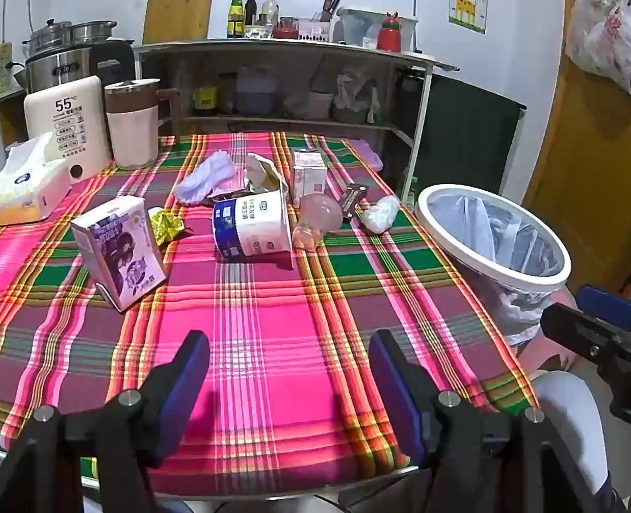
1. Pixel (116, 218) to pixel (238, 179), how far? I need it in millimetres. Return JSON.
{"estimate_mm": 239}
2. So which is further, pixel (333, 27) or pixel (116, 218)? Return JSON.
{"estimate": "pixel (333, 27)"}
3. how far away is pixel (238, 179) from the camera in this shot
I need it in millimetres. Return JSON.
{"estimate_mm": 400}
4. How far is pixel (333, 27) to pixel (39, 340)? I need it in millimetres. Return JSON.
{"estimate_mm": 1486}
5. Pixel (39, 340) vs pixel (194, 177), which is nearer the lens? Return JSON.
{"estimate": "pixel (39, 340)"}
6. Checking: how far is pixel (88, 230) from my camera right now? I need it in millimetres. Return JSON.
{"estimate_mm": 160}
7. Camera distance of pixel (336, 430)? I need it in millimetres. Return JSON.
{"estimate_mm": 155}
